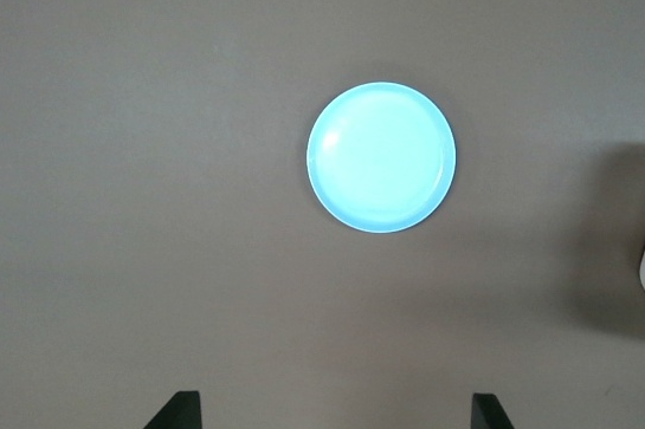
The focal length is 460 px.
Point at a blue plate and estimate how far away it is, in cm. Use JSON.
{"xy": [380, 157], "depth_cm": 58.7}
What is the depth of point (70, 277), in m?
0.619
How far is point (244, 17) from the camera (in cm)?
56.5
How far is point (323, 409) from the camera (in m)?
0.649
